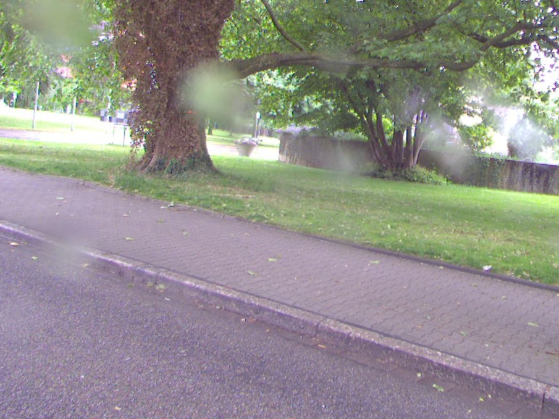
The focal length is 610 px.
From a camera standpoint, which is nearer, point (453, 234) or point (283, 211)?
point (453, 234)

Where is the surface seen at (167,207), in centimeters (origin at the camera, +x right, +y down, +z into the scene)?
(-189, -6, 1091)

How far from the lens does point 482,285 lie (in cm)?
693

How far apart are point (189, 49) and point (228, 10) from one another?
4.66 feet

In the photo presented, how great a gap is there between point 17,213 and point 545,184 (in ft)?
68.4

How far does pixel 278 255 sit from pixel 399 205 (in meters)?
6.92

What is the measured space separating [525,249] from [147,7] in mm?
8262

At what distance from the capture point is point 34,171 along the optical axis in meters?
14.0

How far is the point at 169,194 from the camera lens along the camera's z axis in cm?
1158

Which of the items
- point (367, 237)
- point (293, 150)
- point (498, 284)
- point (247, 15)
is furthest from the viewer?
point (293, 150)

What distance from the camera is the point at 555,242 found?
32.7ft

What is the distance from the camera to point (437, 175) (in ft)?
85.2

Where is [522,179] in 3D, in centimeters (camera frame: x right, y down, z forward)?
(1026, -120, 2458)

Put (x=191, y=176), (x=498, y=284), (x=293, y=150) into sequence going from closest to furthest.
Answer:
(x=498, y=284) → (x=191, y=176) → (x=293, y=150)

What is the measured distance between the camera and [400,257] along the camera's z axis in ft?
26.5

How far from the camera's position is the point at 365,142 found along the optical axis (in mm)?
28301

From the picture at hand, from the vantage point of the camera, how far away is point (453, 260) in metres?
7.75

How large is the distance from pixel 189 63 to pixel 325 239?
20.7ft

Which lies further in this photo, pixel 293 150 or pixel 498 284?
pixel 293 150

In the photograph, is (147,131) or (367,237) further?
(147,131)

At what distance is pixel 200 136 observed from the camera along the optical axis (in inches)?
552

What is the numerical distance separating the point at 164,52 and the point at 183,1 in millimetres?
1290

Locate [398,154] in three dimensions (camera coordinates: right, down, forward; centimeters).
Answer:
(517, -229, 2607)
